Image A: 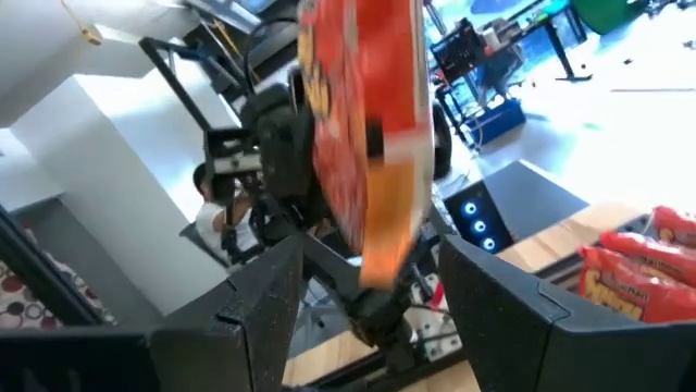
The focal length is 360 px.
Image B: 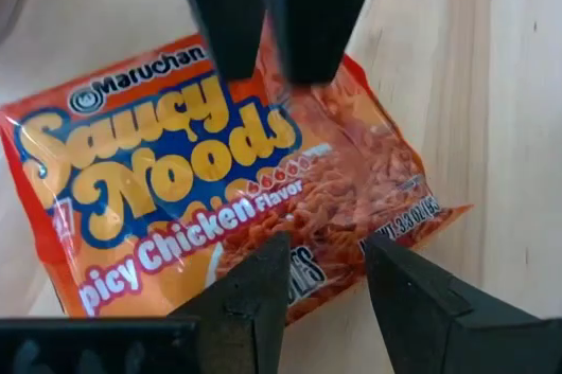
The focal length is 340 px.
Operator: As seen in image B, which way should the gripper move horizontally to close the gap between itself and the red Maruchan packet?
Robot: left
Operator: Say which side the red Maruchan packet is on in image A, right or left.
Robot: right
